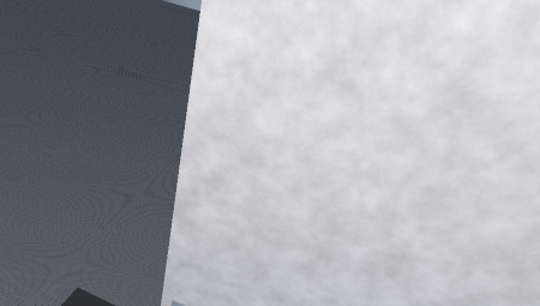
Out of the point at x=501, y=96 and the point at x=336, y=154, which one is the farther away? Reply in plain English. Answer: Between the point at x=501, y=96 and the point at x=336, y=154, the one lying at greater depth is the point at x=336, y=154.
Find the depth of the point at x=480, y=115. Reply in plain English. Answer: Looking through the camera, the point at x=480, y=115 is about 57.1 centimeters away.
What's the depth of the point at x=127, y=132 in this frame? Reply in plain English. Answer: The point at x=127, y=132 appears at a camera distance of 226.6 centimeters.
